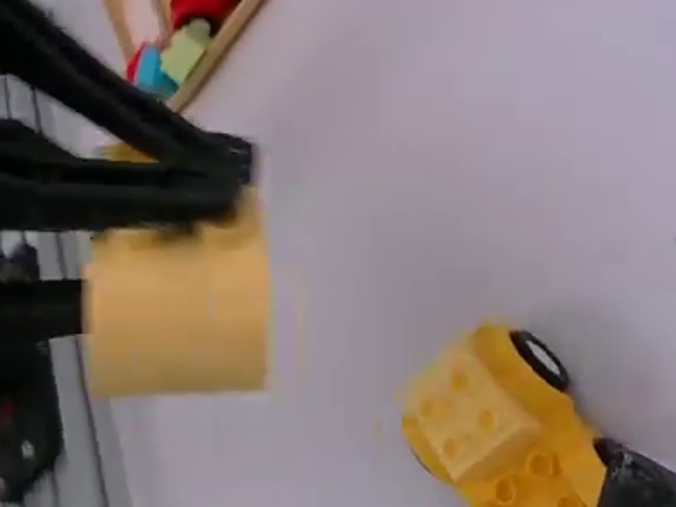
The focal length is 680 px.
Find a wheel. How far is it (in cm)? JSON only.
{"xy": [533, 350], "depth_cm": 25.1}
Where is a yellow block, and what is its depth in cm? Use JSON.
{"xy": [175, 301], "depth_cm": 11.8}
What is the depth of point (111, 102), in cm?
12.9
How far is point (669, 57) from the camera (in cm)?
25.8
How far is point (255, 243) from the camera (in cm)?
12.3
